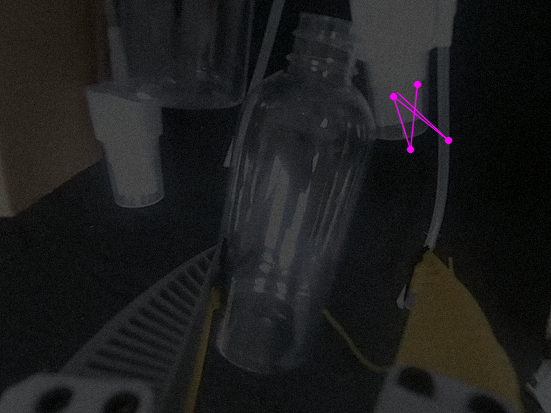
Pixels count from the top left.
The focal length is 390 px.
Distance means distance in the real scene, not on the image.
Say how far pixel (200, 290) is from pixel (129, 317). 2.0 cm
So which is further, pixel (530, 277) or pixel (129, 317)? pixel (530, 277)
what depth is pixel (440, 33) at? 11.9 cm
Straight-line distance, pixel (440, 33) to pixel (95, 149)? 12.2 cm
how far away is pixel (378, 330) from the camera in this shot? 17.1 cm
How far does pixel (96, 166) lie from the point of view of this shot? 16.8 cm
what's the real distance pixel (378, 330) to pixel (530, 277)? 6.3 cm
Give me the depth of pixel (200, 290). 10.8 cm
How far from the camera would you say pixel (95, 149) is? 14.3 cm
